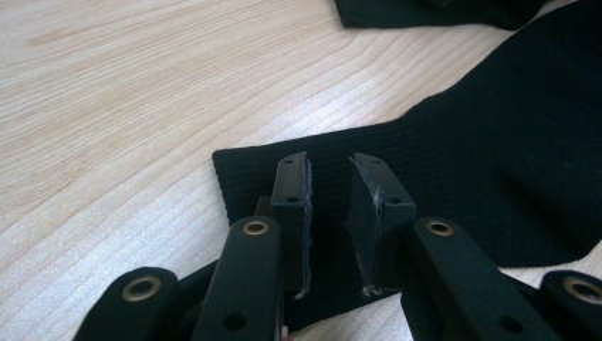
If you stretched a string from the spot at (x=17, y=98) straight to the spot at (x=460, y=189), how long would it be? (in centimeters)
approx. 20.5 cm
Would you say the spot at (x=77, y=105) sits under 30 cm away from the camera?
yep
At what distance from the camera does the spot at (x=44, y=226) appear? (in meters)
approx. 0.117 m
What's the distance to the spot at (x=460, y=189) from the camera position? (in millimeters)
approx. 128 mm
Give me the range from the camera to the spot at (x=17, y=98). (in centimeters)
approx. 14.5 cm
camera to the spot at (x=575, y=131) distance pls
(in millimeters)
approx. 155 mm
